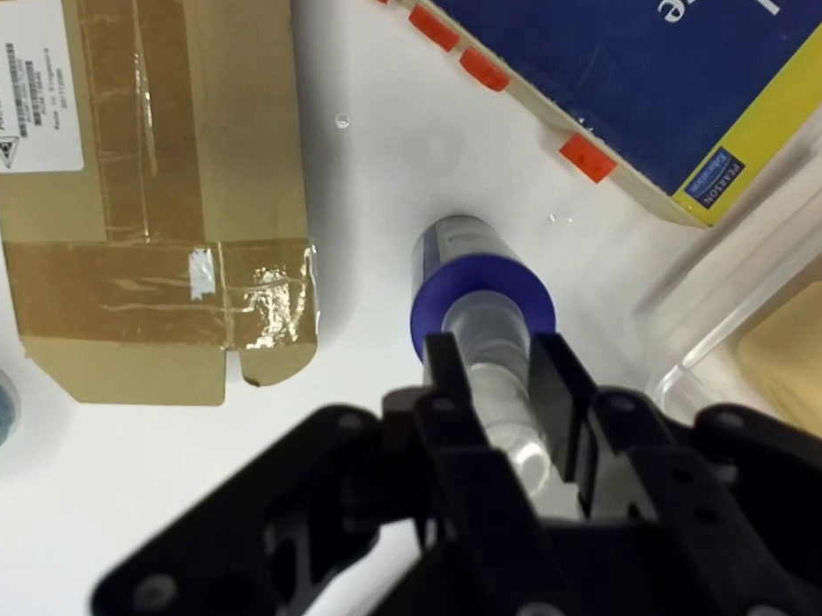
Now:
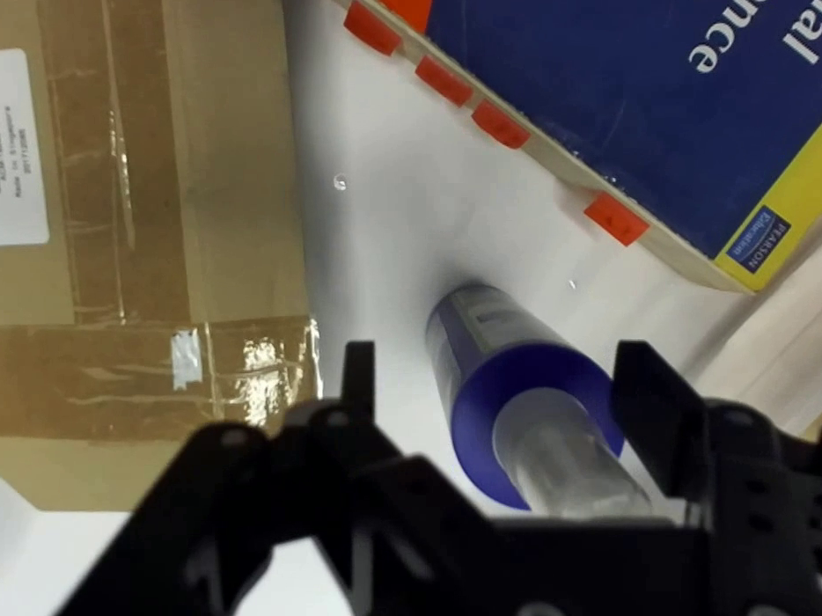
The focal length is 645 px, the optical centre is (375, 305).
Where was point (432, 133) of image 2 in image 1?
[425, 75]
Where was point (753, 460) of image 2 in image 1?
on the gripper
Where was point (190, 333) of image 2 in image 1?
[205, 250]
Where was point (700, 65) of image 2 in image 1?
[668, 15]
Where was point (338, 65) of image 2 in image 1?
[340, 10]
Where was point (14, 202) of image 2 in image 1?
[53, 134]
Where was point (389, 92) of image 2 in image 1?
[386, 37]
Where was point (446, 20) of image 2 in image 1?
out of view
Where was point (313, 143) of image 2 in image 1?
[317, 83]
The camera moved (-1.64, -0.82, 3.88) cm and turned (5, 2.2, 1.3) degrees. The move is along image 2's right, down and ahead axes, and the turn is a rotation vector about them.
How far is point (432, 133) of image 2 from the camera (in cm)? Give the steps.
Same point in image 1: (425, 75)
Lens distortion: small
With the camera's turn undone = (425, 75) rotated by (-5, -2.2, -1.3) degrees = (395, 136)
Disparity in x = 395 - 432 = -37 px
Pixels from centre = 395 - 375 = 20 px
Depth = (focal length × move right - pixels from centre × move ahead) / disparity = (645 × (-1.64) - 20 × 3.88) / (-37) = (-1057.8 - 77.6) / (-37) = -1135.4 / (-37) = 30.7 cm
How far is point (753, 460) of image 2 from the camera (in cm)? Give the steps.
Same point in image 1: it moves with the camera, so can't triangulate
Estimated depth ≈ 10.1 cm
